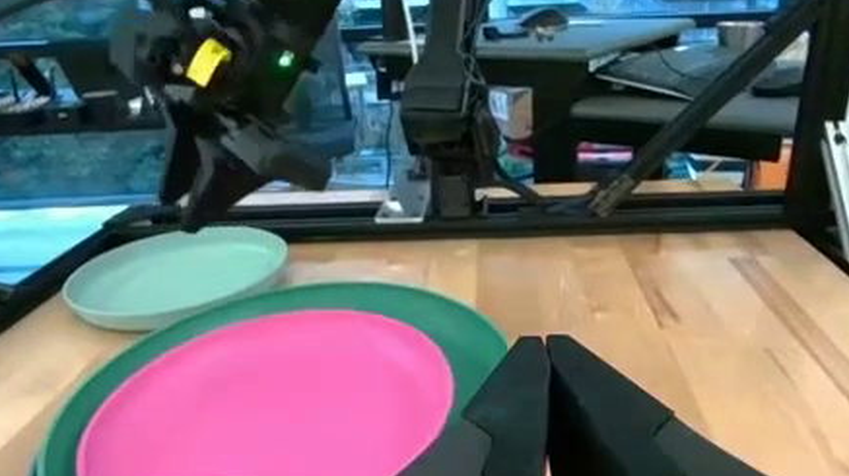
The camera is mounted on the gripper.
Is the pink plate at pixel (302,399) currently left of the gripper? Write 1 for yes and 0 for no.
1

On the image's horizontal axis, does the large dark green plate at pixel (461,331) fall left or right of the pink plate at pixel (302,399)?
right

